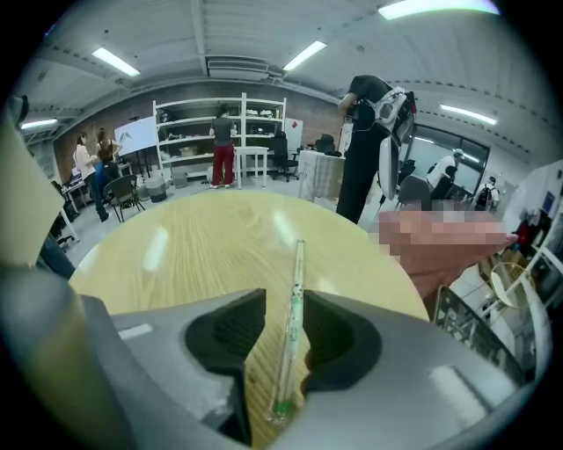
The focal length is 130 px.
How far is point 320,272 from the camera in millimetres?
168

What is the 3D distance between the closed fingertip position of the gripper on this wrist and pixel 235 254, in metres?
0.098

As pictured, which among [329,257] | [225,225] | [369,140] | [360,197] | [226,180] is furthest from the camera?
[226,180]

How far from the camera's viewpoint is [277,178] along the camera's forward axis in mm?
3107

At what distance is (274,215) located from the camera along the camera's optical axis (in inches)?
10.89

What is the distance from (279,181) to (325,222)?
2.844m

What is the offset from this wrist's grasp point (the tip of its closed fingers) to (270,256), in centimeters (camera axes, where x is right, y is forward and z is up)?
(-1.3, 7.8, 0.6)

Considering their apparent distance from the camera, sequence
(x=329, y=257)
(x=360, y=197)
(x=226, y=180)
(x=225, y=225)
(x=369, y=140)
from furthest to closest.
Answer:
(x=226, y=180), (x=360, y=197), (x=369, y=140), (x=225, y=225), (x=329, y=257)

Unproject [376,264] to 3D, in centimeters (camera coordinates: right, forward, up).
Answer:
(14.8, 18.2, -6.6)

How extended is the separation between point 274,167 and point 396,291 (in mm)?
3619

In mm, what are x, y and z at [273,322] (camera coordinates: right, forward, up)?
(-11, 112, -98)

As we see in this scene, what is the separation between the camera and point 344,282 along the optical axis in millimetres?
156

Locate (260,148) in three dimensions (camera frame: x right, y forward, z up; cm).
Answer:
(-46.4, 237.0, 148.6)

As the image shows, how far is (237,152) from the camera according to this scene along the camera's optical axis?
2115mm

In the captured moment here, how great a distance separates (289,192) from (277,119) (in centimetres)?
191.3

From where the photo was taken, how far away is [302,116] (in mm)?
3183

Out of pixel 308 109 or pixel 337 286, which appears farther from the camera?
pixel 308 109

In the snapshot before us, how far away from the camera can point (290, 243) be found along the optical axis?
21.0 centimetres

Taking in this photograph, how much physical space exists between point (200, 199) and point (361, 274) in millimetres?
396

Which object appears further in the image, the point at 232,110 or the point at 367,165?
the point at 232,110

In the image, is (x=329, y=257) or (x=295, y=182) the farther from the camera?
(x=295, y=182)

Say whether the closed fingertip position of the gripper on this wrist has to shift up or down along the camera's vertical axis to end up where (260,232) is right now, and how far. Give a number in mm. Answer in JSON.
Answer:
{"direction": "up", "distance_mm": 37}

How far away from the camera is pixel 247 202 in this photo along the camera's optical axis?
31.8cm

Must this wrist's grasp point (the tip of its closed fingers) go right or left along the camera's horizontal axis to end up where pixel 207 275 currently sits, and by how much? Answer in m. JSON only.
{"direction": "left", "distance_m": 0.091}

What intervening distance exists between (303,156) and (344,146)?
374.7 centimetres

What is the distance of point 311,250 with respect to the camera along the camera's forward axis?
201 mm

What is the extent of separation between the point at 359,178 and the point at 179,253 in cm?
117.5
